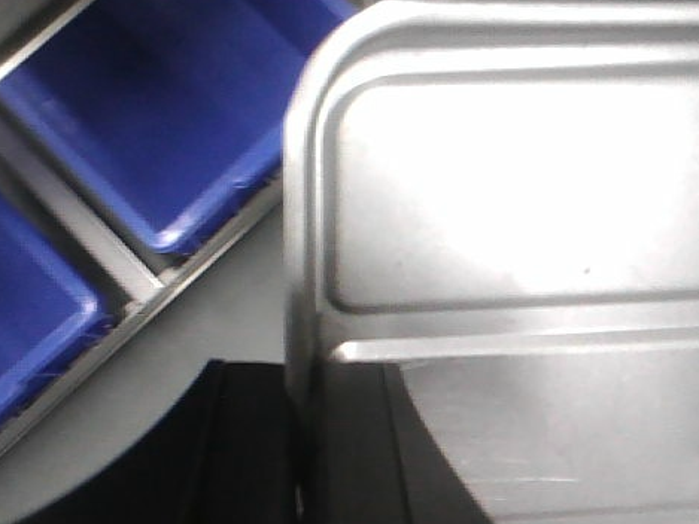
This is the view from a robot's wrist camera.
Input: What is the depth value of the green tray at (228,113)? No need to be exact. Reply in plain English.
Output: No green tray in view, so I can't say.
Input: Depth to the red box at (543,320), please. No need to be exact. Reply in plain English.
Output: There isn't a red box in this view.
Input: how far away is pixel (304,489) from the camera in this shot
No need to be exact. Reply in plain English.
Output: Pixel (304,489) appears at a camera distance of 9 cm.
